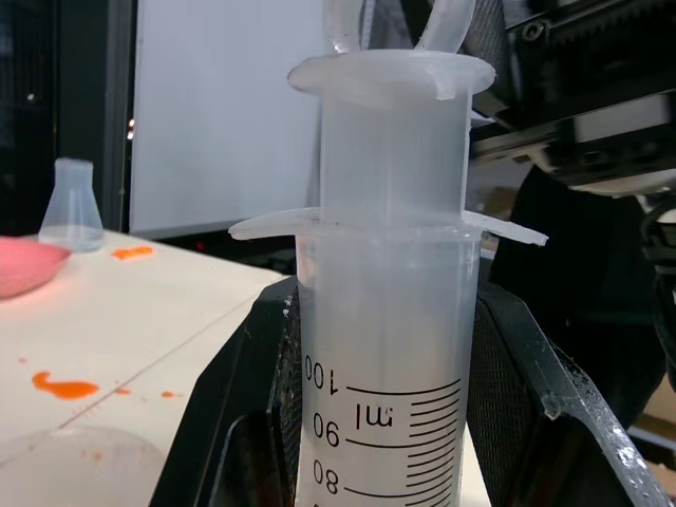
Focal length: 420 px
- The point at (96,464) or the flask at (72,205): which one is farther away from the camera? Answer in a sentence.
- Comparing the point at (96,464) with the flask at (72,205), the object at greater depth is the flask at (72,205).
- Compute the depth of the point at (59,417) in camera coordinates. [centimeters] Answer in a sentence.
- In this image, the depth of the point at (59,417) is roughly 30.1 centimeters.
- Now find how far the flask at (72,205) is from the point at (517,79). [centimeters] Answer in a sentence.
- A string stretched from the point at (517,79) to the flask at (72,205) would measure 68.6 centimeters.
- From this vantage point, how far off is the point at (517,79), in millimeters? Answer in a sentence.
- Measured from the camera, the point at (517,79) is 114 millimeters away.
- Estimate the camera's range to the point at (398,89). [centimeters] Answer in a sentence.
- The camera sees the point at (398,89) at a depth of 7.0 centimeters.
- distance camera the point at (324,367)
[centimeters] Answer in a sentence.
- In camera coordinates, the point at (324,367) has a depth of 7.8 centimeters.
